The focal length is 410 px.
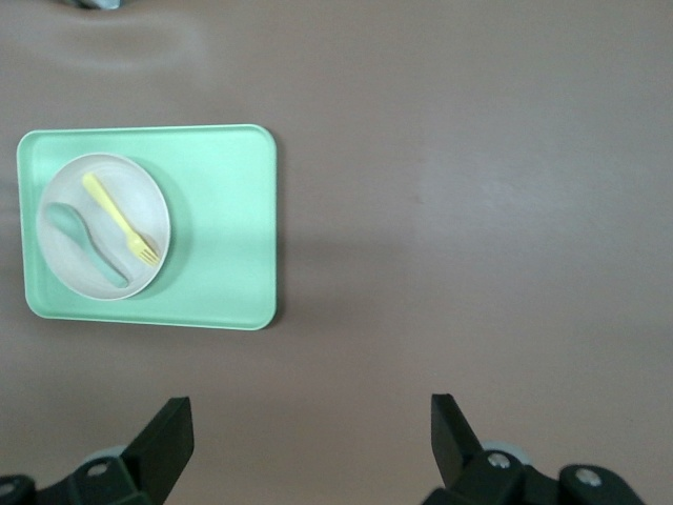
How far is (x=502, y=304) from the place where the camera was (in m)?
0.490

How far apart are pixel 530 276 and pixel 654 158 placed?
0.186m

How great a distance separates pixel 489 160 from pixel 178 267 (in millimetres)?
422

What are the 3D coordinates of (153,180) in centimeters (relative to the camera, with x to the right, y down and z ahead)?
(-24.5, -9.7, 53.4)

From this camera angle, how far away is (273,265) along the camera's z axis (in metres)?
0.528

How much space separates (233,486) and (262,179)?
427mm

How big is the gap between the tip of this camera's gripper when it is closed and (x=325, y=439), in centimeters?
42.0

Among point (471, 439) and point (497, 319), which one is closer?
point (471, 439)

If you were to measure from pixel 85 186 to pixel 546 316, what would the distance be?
619 millimetres

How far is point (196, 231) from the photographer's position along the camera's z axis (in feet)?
1.780

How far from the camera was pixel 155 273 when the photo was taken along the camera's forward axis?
0.545 meters

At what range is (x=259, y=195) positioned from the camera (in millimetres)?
524

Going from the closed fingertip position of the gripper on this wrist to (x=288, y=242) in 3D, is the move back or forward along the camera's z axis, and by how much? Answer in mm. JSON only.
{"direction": "forward", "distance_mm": 363}

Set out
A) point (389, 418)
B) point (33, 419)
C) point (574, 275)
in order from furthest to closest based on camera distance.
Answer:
point (33, 419) → point (389, 418) → point (574, 275)

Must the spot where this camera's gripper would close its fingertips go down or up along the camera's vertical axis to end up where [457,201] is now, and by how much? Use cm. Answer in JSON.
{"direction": "up", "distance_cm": 12.3}

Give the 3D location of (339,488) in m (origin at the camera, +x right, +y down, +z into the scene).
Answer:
(0.000, 0.315, 0.543)

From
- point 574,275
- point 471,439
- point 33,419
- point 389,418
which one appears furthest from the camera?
point 33,419

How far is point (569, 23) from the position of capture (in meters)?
0.454

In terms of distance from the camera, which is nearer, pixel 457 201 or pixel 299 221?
pixel 457 201

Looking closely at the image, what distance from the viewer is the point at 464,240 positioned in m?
0.491

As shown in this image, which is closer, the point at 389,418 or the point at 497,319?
the point at 497,319

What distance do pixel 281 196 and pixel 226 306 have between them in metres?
0.164

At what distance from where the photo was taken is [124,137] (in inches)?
21.55

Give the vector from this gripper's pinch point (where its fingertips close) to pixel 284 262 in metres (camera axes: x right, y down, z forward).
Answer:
(-0.060, -0.049, 0.366)

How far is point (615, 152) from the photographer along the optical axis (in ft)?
1.498

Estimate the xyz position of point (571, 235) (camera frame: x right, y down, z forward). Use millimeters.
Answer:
(271, -22, 471)

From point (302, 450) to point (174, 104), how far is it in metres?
0.494
